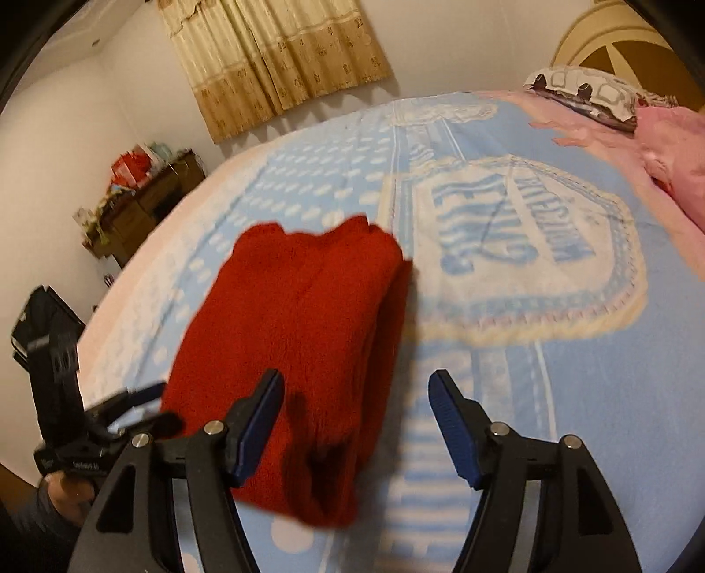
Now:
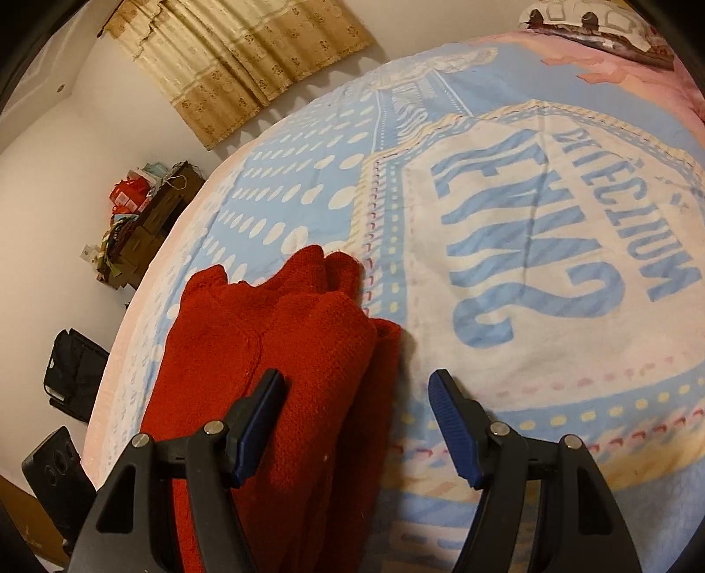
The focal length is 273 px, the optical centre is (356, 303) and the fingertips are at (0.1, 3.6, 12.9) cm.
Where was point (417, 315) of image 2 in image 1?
[420, 260]
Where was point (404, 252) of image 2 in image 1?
[413, 231]
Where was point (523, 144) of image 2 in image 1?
[493, 183]
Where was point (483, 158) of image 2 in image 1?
[466, 188]
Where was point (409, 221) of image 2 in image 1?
[415, 216]
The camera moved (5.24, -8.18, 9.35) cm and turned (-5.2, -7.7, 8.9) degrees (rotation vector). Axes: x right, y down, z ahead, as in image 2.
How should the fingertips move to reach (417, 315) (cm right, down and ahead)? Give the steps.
Same point in image 1: (420, 260)
Lens distortion: small
Corrected for the turn = (420, 260) rotated by (5.2, 7.7, -8.9) degrees = (452, 219)
Parallax in y = 219 - 315 = -96 px
Pixels from centre = 219 - 303 = -84 px
Depth = (focal length * move down - pixels from centre * move ahead) / parallax = (273 * (-8.18) - (-84) * 9.35) / (-96) = (-2233.14 - (-785.4)) / (-96) = -1447.74 / (-96) = 15.1 cm
Right of the camera: about 3.5 cm
Down from the camera: about 0.7 cm
From the fingertips = (right, down, depth) - fingertips = (3.5, 0.7, 15.1) - (0.1, 3.6, 12.9) = (3.4, -2.9, 2.2) cm
Between the fingers? no
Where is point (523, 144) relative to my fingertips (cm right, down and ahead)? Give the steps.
Same point in image 1: (493, 183)
Lens distortion: noticeable, but triangulation still works here
Corrected for the turn = (493, 183) rotated by (5.2, 7.7, -8.9) degrees = (525, 115)
Parallax in y = 115 - 144 = -29 px
Pixels from centre = 115 - 303 = -188 px
Depth = (focal length * move down - pixels from centre * move ahead) / parallax = (273 * (-8.18) - (-188) * 9.35) / (-29) = (-2233.14 - (-1757.8)) / (-29) = -475.34 / (-29) = 16.4 cm
Right of the camera: about 13.8 cm
Down from the camera: about -13.2 cm
From the fingertips = (right, down, depth) - fingertips = (13.8, -13.2, 16.4) - (0.1, 3.6, 12.9) = (13.7, -16.8, 3.5) cm
Between the fingers? no
